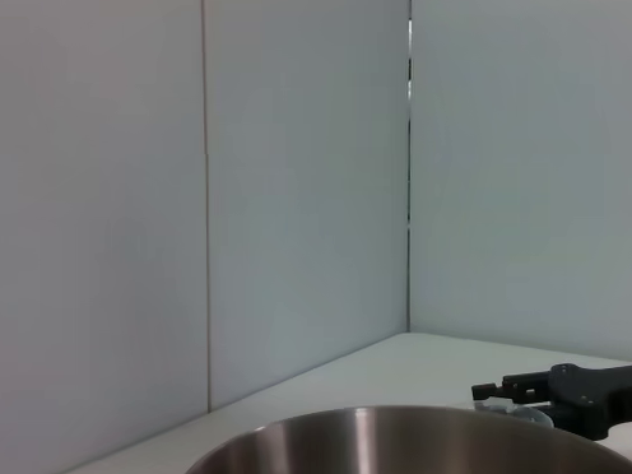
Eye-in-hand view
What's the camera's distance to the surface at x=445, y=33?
Along the camera's viewing axis, the surface at x=445, y=33 is 0.990 m out.

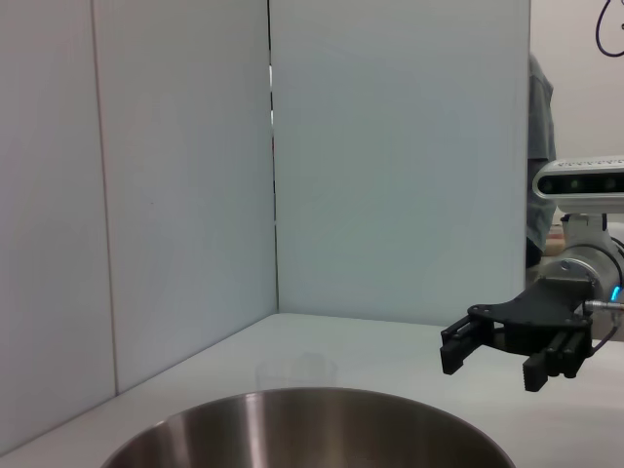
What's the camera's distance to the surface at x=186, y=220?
Along the camera's viewing axis, the surface at x=186, y=220 is 0.766 m out.

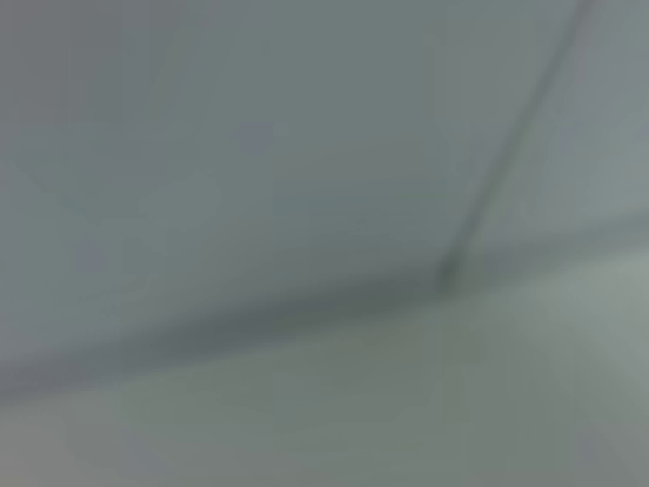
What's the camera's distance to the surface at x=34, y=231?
Along the camera's viewing axis, the surface at x=34, y=231 is 0.384 m out.

